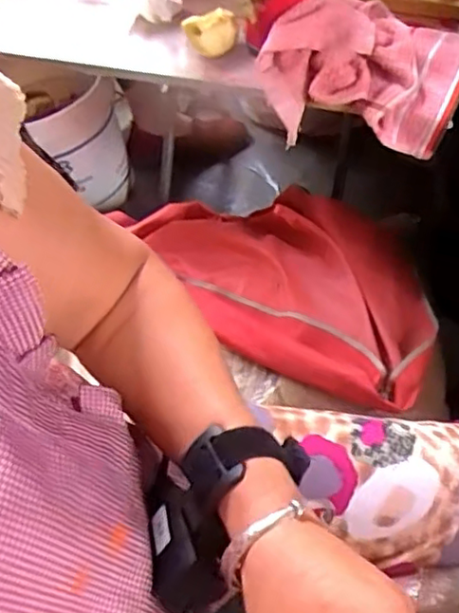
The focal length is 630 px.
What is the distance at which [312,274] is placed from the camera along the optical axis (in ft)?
2.584

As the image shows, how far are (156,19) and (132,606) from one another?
64.6cm

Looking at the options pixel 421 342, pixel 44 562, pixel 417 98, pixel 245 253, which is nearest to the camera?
pixel 44 562

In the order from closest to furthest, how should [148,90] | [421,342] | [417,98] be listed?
[417,98], [421,342], [148,90]

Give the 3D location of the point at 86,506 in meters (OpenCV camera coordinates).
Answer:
(-0.063, 0.089, 0.305)

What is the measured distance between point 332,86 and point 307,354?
291 millimetres

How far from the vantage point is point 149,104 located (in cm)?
123.2

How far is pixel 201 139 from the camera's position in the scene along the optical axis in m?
1.277

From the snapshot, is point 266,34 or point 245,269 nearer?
point 266,34

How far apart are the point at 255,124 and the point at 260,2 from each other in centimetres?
71.6

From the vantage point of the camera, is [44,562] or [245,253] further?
[245,253]

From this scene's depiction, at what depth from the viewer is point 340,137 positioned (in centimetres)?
120.9

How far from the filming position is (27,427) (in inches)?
11.39

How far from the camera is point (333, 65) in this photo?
591mm

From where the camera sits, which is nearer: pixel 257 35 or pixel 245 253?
pixel 257 35

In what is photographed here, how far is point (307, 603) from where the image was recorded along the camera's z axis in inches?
10.87

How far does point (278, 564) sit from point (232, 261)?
0.576m

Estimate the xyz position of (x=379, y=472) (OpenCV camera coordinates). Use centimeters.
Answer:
(10.9, 11.7, 45.5)

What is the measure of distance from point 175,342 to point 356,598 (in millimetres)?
171

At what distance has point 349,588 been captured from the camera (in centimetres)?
27.7

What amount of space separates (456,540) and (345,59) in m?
0.435

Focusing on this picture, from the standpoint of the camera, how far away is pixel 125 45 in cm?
78.1

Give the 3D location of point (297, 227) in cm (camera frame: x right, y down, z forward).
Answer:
(9.1, -10.6, 82.5)
